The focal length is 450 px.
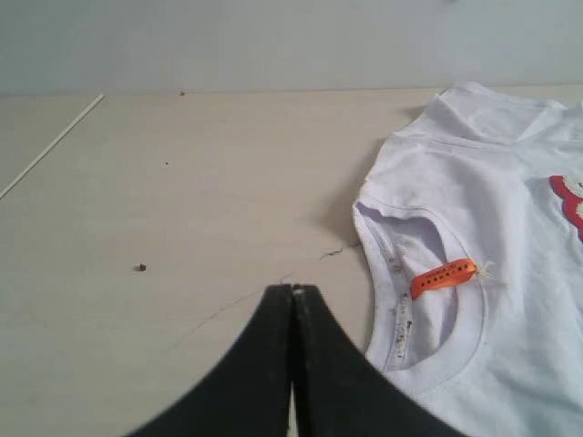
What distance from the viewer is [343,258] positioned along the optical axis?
1.242 ft

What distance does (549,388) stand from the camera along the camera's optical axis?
276 millimetres

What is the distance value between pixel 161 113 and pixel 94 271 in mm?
313

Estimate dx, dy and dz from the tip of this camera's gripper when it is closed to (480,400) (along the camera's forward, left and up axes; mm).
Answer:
(151, -112, -89)

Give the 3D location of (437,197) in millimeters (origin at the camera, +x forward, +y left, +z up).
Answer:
(440, -144, 1)

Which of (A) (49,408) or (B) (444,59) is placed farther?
(B) (444,59)

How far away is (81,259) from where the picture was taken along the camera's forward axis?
1.299 ft

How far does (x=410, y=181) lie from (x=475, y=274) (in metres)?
0.135

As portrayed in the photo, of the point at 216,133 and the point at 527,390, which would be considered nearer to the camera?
the point at 527,390

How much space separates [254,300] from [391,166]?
9.05 inches

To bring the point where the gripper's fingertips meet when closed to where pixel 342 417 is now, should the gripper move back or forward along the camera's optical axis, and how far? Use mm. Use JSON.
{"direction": "back", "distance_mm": 57}

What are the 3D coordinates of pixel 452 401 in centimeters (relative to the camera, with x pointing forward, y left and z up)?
(26.9, -9.6, -12.1)

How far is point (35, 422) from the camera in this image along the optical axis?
278 mm

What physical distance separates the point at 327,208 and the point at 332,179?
2.02 inches

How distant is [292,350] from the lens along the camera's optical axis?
98 millimetres

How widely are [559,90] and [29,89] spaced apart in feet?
2.569

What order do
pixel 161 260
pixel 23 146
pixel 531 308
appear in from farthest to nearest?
1. pixel 23 146
2. pixel 161 260
3. pixel 531 308

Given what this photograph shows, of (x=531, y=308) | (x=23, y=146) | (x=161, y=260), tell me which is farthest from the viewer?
(x=23, y=146)

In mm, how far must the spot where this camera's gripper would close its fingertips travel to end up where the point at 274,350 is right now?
37

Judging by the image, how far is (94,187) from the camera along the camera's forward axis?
1.610 ft

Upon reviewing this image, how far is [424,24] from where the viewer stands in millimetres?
601

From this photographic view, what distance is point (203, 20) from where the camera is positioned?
2.027 feet

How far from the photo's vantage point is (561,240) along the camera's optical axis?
0.379m

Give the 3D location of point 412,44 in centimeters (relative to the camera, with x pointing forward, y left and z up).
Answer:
(61.9, -16.7, 21.1)

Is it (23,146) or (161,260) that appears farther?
(23,146)

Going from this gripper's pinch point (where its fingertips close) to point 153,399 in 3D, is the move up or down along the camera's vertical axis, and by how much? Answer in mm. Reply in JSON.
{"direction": "down", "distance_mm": 95}

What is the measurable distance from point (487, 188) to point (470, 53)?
26.4 centimetres
